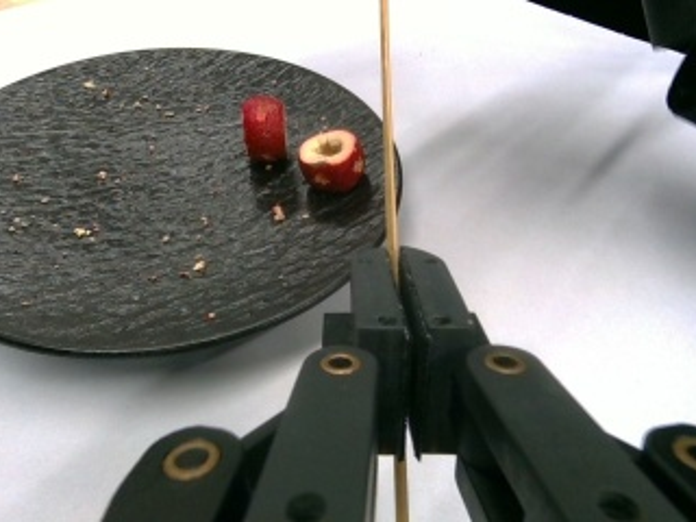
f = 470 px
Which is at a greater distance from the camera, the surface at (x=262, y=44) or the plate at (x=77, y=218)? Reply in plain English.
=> That's the surface at (x=262, y=44).
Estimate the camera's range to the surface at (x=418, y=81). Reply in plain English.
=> Estimated at 328 millimeters.
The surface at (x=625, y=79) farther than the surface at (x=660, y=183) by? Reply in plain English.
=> It's 84 millimeters deeper.
